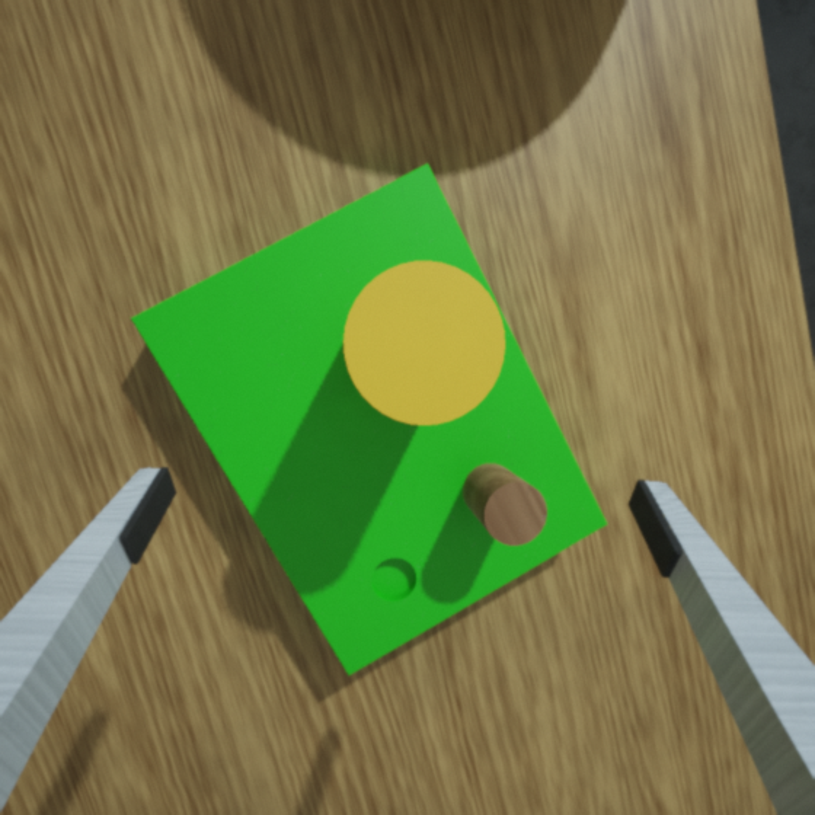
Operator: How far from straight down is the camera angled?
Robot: 8 deg.
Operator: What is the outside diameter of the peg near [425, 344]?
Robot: 4.0 cm.
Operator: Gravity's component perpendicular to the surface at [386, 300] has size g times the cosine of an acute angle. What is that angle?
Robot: 0 deg.
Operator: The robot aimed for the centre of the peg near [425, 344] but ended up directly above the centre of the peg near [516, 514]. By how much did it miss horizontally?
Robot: 6.5 cm.
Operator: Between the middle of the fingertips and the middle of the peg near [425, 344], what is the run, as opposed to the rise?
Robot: 3.0 cm.
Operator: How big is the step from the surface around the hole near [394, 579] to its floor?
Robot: 0.5 cm.
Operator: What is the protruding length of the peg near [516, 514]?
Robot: 3.2 cm.
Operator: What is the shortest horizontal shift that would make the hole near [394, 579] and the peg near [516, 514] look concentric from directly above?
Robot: 5.1 cm.
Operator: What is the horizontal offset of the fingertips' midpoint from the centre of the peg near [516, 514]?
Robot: 5.1 cm.
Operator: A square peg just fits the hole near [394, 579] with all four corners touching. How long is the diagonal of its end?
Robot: 1.8 cm.
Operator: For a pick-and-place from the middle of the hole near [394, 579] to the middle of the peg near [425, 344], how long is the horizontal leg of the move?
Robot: 8.9 cm.
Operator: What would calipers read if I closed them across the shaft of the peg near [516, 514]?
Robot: 2.2 cm.
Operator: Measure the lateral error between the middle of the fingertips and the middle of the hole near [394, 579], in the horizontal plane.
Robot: 6.1 cm.
